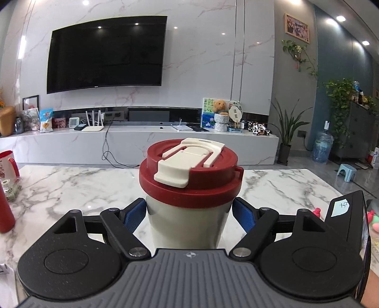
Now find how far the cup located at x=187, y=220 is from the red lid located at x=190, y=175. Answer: distance from the red lid located at x=190, y=175 to the cup located at x=187, y=220 is roughly 0.03 m
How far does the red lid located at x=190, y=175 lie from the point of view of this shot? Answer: The distance from the camera to the red lid located at x=190, y=175 is 0.10 m.
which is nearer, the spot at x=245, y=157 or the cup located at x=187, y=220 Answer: When the spot at x=245, y=157 and the cup located at x=187, y=220 are compared by distance to the camera, the closer is the cup located at x=187, y=220.
